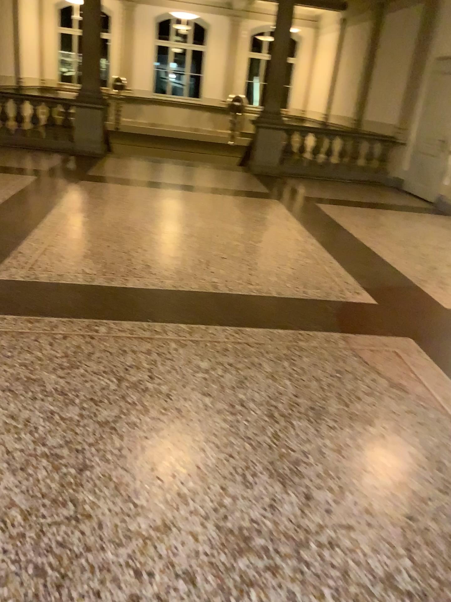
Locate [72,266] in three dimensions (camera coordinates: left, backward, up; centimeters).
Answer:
(115, -379, 22)

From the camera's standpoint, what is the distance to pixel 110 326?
291 cm

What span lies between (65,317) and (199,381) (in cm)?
102

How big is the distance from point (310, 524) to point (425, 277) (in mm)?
3269

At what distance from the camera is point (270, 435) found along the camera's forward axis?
2.12 meters

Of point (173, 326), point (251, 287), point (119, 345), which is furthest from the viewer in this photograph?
point (251, 287)

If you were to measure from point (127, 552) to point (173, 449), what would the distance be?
0.49 metres

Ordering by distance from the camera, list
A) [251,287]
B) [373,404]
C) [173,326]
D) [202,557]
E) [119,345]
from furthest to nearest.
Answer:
[251,287], [173,326], [119,345], [373,404], [202,557]

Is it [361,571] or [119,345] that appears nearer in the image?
[361,571]

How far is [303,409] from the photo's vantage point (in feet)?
7.63

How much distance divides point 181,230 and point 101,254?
3.47 ft

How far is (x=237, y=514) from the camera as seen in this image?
1695 mm

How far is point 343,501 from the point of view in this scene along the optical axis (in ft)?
5.95

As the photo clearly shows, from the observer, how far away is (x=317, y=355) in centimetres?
286

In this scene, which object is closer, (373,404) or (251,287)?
(373,404)

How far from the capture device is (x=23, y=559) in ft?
4.78

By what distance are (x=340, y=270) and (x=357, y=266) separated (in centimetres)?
27

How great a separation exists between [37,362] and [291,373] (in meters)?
1.29

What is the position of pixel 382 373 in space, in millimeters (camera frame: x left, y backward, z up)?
(-868, -2738, -436)

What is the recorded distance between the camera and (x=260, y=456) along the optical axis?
199 cm

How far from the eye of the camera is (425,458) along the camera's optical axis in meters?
2.10

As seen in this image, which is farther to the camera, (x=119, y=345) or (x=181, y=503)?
(x=119, y=345)

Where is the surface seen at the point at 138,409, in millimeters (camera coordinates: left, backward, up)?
(376, -2180, -501)
